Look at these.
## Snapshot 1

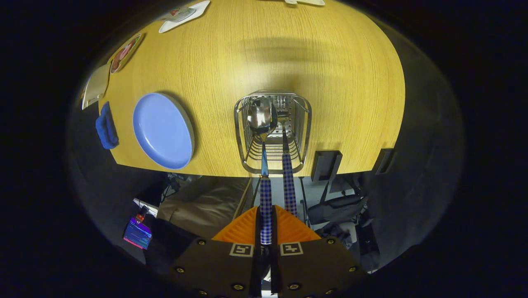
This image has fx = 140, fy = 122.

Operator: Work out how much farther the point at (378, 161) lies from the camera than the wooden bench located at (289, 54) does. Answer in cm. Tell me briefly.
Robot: The point at (378, 161) sits 9.7 cm further back.
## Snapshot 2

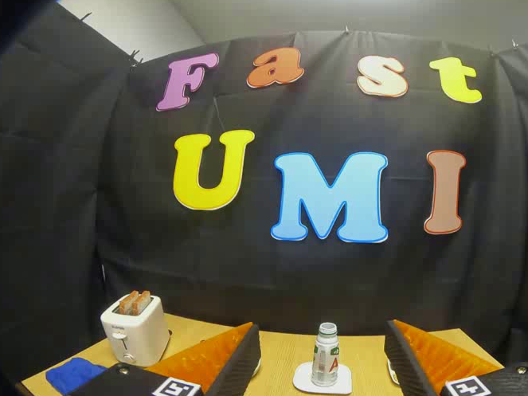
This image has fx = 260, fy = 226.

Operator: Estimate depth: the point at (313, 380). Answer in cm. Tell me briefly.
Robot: 45.0 cm from the camera.
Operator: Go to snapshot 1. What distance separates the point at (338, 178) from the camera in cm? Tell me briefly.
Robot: It's roughly 111.8 cm from the lens.
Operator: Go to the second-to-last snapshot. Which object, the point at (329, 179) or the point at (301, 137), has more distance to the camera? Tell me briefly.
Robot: the point at (329, 179)
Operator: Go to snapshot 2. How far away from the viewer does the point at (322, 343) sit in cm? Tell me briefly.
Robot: Depth: 44.5 cm.
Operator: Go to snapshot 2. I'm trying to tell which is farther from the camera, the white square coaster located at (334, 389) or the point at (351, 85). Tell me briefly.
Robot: The point at (351, 85) is the farther one.
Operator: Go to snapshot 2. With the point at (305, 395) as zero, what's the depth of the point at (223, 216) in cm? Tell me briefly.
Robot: The point at (223, 216) is 51.1 cm farther back.
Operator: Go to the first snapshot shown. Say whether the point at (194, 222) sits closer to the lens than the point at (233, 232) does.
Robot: Nope.
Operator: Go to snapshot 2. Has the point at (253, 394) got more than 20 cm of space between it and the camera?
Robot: Yep.
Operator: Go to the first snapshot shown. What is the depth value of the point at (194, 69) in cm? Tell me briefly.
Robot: Maybe 17.3 cm.
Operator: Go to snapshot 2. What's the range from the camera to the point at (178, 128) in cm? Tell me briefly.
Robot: It's about 104.6 cm away.
